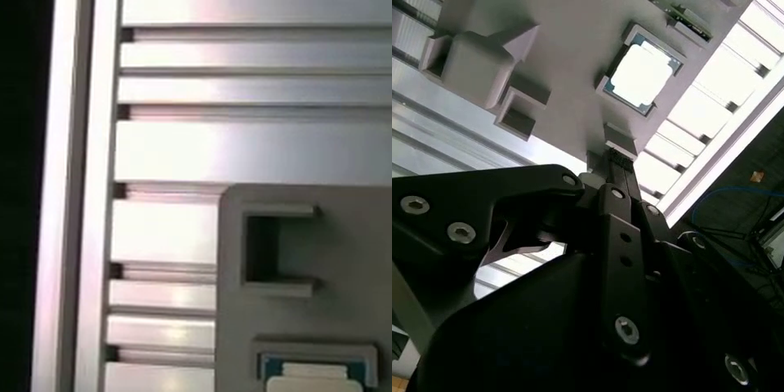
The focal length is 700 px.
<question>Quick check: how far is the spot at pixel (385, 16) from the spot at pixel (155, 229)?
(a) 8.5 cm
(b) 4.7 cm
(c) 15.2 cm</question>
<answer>c</answer>
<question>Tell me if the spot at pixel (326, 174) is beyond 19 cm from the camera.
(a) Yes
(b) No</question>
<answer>a</answer>
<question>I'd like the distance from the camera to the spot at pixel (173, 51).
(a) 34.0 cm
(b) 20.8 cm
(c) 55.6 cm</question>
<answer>a</answer>
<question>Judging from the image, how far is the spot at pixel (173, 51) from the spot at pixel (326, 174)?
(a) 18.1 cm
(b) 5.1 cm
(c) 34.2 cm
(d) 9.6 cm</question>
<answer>d</answer>
